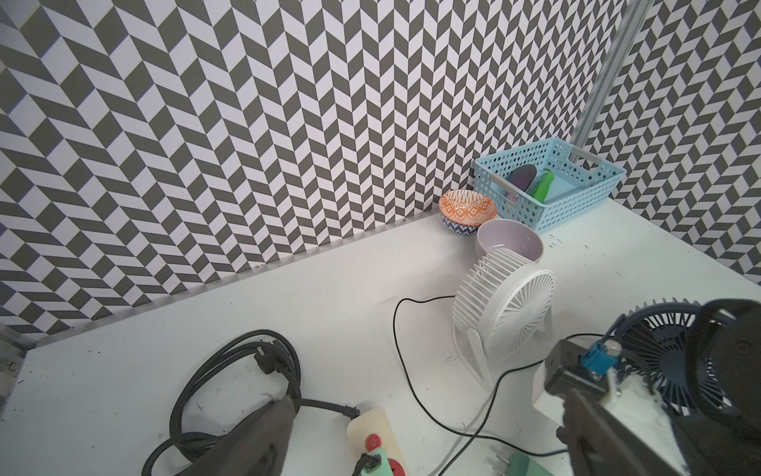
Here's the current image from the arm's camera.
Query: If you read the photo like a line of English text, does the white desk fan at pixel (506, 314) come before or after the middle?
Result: after
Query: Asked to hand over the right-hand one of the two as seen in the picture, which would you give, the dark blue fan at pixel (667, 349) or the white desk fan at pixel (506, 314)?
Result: the dark blue fan
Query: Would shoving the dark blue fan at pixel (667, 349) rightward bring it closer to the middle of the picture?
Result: no
